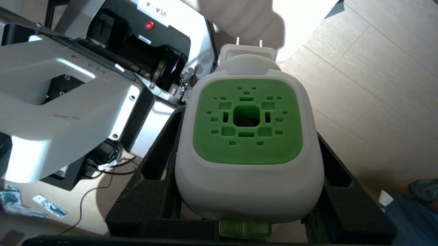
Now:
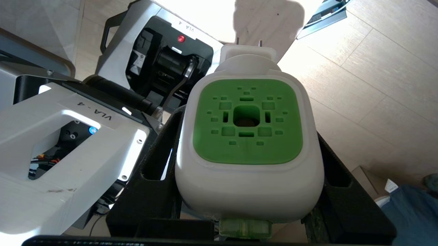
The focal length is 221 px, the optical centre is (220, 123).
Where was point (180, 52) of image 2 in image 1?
[149, 42]
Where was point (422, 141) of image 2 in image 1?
[411, 148]
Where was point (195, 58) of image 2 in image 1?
[169, 51]
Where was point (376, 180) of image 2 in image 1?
[368, 189]
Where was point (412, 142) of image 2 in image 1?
[401, 149]
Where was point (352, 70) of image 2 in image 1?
[346, 70]
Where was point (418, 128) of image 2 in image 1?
[408, 134]
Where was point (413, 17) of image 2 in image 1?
[412, 14]
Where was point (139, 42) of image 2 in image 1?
[96, 28]
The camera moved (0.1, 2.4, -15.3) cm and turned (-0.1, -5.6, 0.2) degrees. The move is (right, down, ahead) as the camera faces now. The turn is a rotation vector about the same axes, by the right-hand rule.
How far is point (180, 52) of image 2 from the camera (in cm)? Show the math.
Same point in image 1: (149, 42)
Lens distortion: small
Corrected for the turn = (149, 42) rotated by (0.1, 5.6, -0.2) degrees = (172, 44)
Shift in x = 172 - 180 = -8 px, too small to triangulate
Estimated depth ≈ 85.4 cm
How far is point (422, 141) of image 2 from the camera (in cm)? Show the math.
Same point in image 1: (411, 148)
Lens distortion: small
Corrected for the turn = (411, 148) rotated by (0.1, 5.6, -0.2) degrees = (452, 149)
Shift in x = 452 - 422 = 30 px
Pixels from centre = 452 - 220 = 232 px
Depth = (focal length * move right - pixels from centre * move ahead) / shift = (221 * 0.1 - 232 * (-15.3)) / 30 = (22.1 - (-3549.6)) / 30 = 3571.7 / 30 = 119.1 cm
